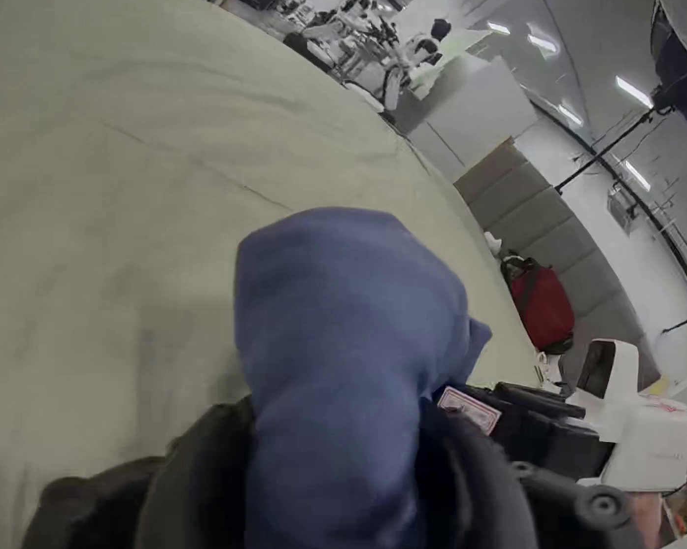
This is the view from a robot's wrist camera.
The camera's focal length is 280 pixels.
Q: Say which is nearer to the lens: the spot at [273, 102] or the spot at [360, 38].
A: Checking the spot at [273, 102] against the spot at [360, 38], the one with less depth is the spot at [273, 102].
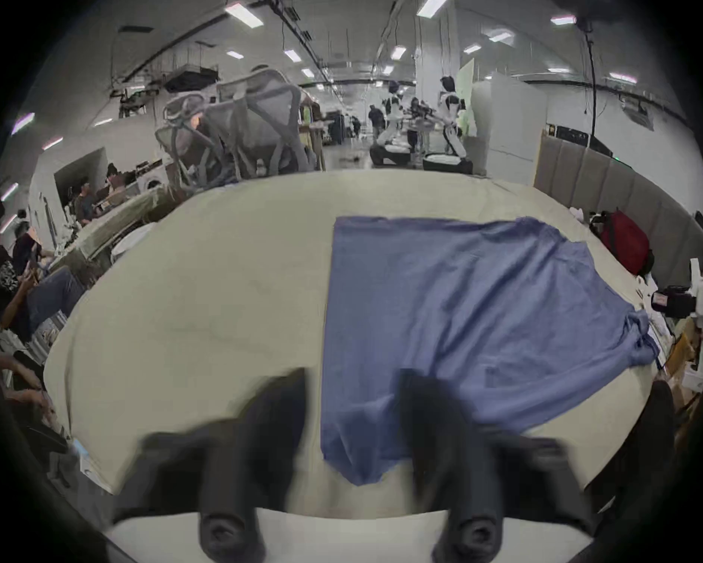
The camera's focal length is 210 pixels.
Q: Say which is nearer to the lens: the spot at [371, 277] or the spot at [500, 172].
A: Checking the spot at [371, 277] against the spot at [500, 172], the one with less depth is the spot at [371, 277].
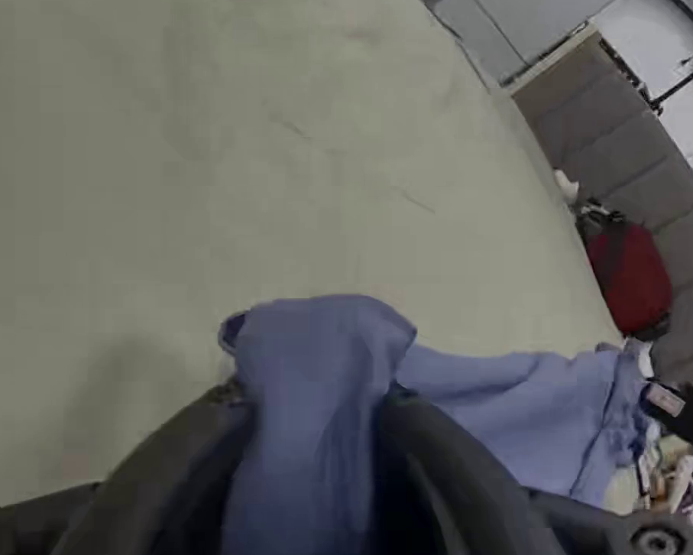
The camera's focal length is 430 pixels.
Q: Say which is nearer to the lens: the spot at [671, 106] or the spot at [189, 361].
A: Checking the spot at [671, 106] against the spot at [189, 361], the one with less depth is the spot at [189, 361].
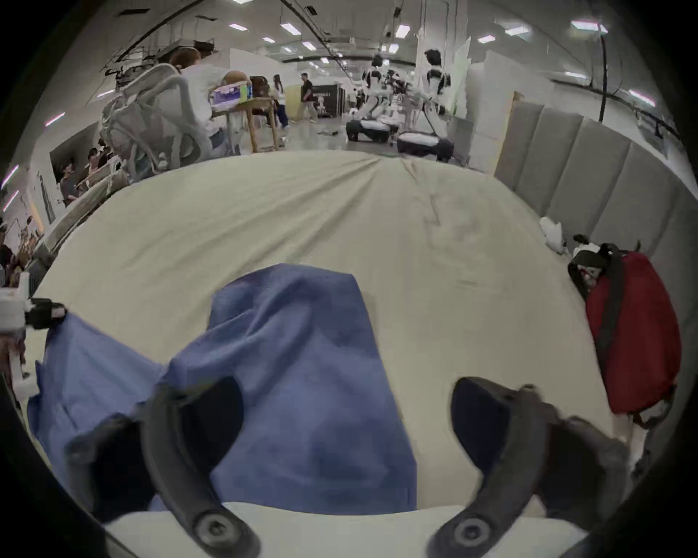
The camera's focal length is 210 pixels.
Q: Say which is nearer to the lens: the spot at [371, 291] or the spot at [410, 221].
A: Checking the spot at [371, 291] against the spot at [410, 221], the one with less depth is the spot at [371, 291].
